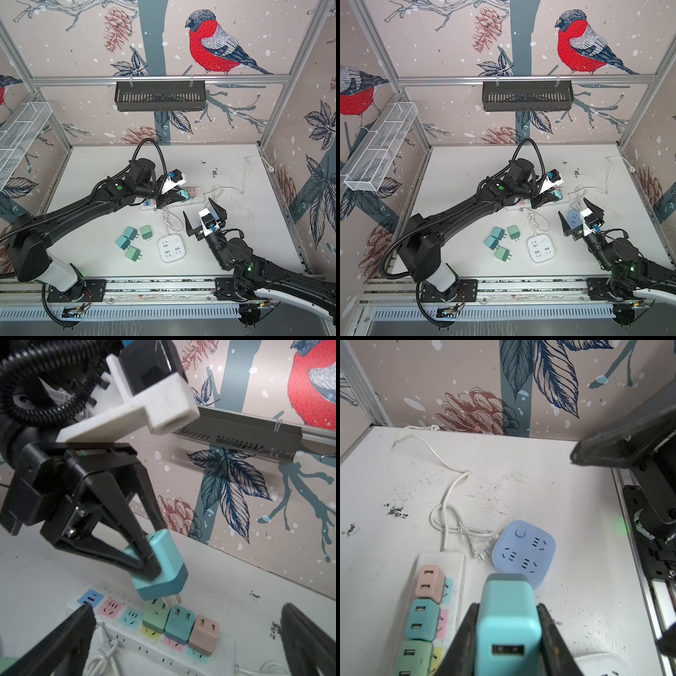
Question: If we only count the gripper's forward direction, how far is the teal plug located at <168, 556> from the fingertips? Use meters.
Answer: 0.052 m

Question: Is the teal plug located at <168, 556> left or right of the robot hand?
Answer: Left

